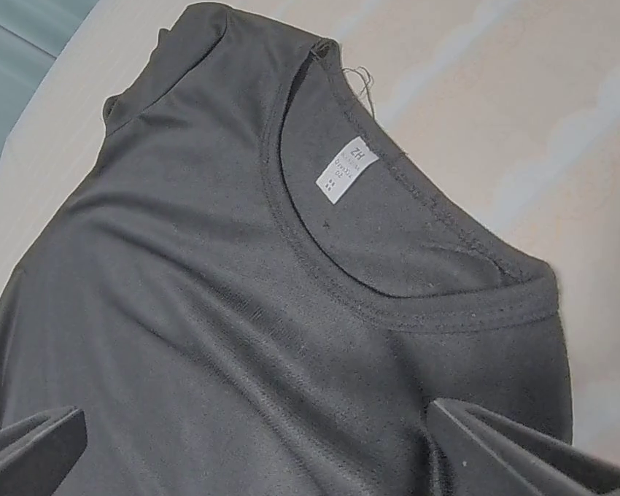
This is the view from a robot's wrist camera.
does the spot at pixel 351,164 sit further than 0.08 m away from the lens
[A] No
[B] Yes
[B]

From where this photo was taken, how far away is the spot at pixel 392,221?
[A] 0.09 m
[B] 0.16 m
[B]

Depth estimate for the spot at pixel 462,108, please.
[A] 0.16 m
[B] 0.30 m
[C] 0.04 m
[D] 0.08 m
[A]

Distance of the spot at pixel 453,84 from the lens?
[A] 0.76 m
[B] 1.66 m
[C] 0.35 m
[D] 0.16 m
[D]

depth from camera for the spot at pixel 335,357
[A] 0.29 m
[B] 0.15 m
[B]

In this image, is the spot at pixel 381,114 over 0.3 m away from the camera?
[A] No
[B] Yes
[A]

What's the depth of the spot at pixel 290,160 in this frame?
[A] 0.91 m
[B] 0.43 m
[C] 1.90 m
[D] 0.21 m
[D]

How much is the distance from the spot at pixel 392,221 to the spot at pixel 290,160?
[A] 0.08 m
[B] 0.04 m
[A]

